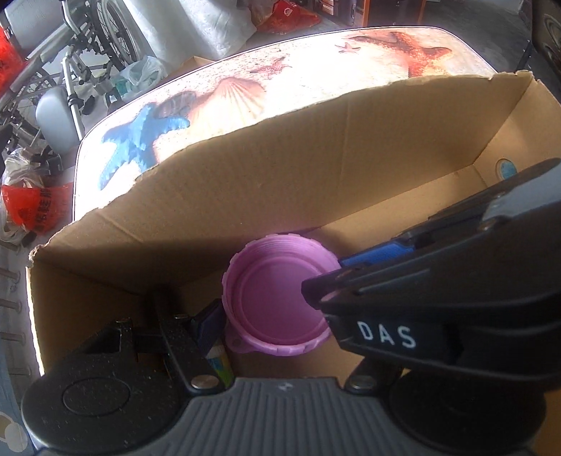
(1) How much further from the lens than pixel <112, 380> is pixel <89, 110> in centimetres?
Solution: It's 101.2 centimeters farther away.
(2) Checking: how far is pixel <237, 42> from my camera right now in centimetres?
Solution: Close to 93.8 centimeters.
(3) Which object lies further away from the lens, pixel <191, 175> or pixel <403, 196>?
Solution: Pixel <403, 196> is deeper.
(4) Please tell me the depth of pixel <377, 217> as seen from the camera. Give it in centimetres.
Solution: Estimated at 19.3 centimeters.
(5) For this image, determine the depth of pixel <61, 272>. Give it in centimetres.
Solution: 10.0 centimeters, roughly.
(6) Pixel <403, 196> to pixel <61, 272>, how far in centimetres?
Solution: Estimated: 23.5 centimeters.
